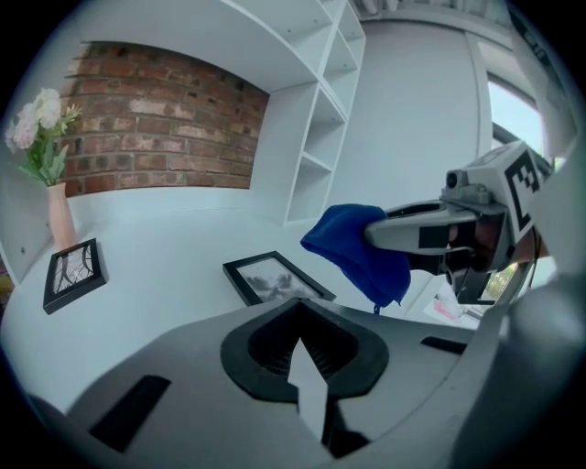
The estimated depth of the cloth near (357,247) from the camera is 122 millimetres.
The distance from the camera to the spot at pixel (231,153) comes out to 500 millimetres.
Going straight from the spot at pixel (343,237) to the cloth near (357,247) covers 16 millimetres.
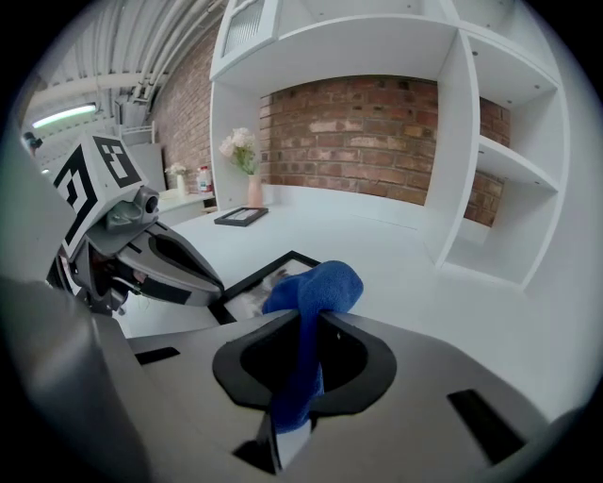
The estimated depth of the brick wall near (358,131) from the camera is 435 millimetres.
The distance from the camera to the cloth near (316,289) comes out to 107 millimetres.
Going straight from the brick wall near (358,131) to the spot at pixel (207,322) covers 652 millimetres.
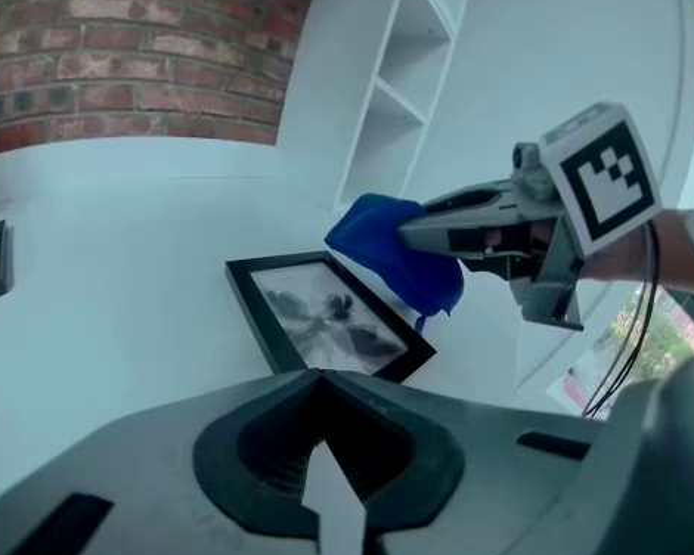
The estimated depth of the cloth near (393,253) from the camera is 200 millimetres.
The distance from the camera to the spot at pixel (208,313) comes out to 139 millimetres.
Going straight from the cloth near (393,253) to the spot at pixel (406,132) covers 496 millimetres.
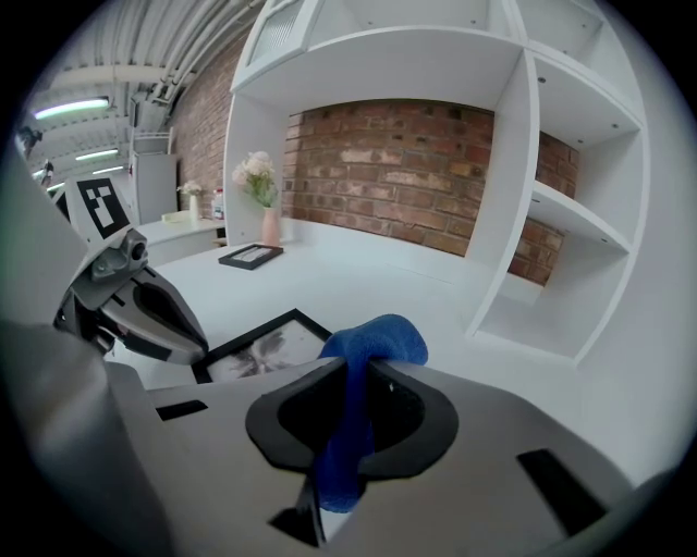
The estimated depth of the cloth near (375,339) from the camera is 102 millimetres.
The distance from the camera to the spot at pixel (310,330) comes out to 201 millimetres.
Going straight from the cloth near (375,339) to the spot at pixel (316,202) covers 646 millimetres.
